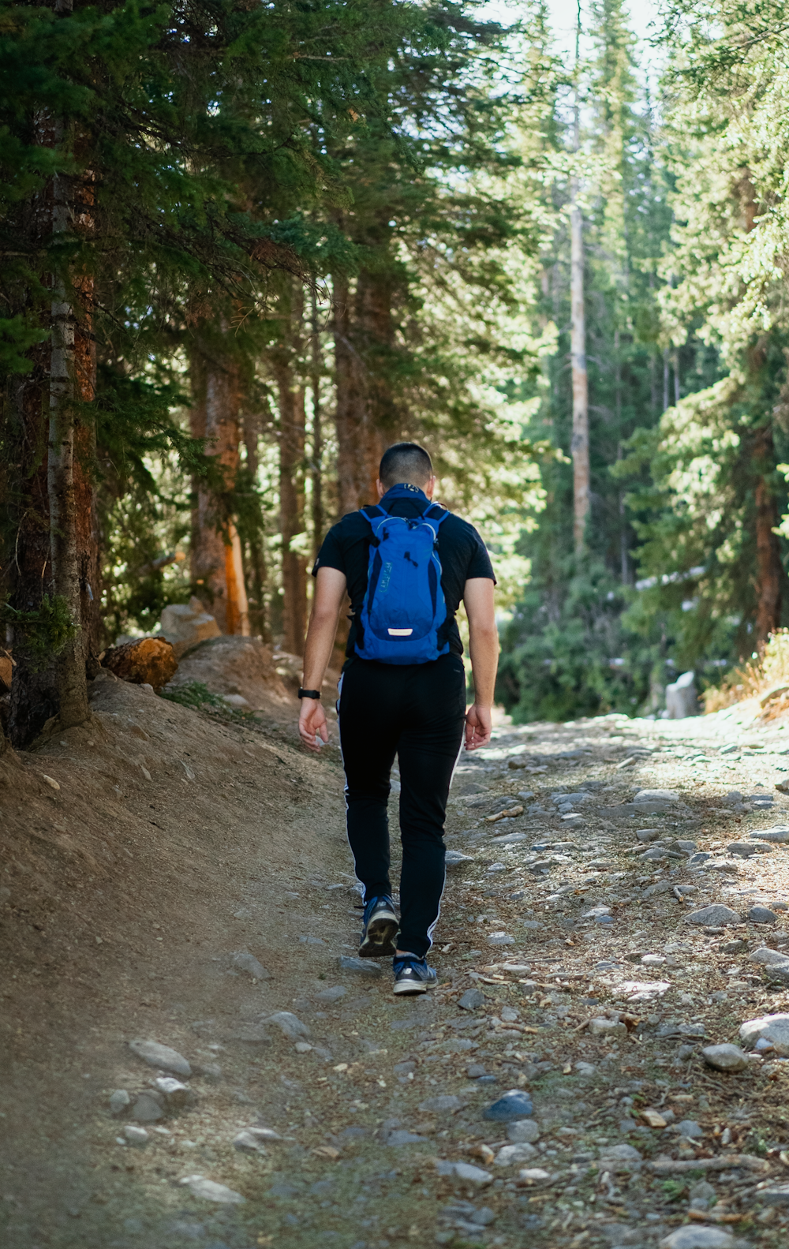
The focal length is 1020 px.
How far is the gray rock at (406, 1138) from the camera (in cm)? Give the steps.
Opposite edges: (386, 1141), (427, 1139)
Actual span ~ 12.4 cm
Span in the image = sqrt((427 - 386)**2 + (1141 - 1139)**2) = 41 px
Depth = focal length * actual span / span in the image = 1020 * 12.4 / 41 = 308.5 cm
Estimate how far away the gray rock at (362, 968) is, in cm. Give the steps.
Opposite edges: (336, 961), (382, 970)
Actual span ~ 20.6 cm
Span in the image = sqrt((382 - 336)**2 + (970 - 961)**2) = 47 px
Depth = focal length * actual span / span in the image = 1020 * 20.6 / 47 = 447.1 cm
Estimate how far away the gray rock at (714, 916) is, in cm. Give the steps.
Opposite edges: (684, 919), (744, 919)
Actual span ~ 28.5 cm
Span in the image = 744 - 684 = 60 px
Depth = focal length * actual span / span in the image = 1020 * 28.5 / 60 = 484.5 cm
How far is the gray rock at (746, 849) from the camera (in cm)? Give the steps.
Opposite edges: (727, 848), (771, 851)
Actual span ~ 25.8 cm
Span in the image = sqrt((771 - 727)**2 + (851 - 848)**2) = 44 px
Depth = focal length * actual span / span in the image = 1020 * 25.8 / 44 = 598.1 cm
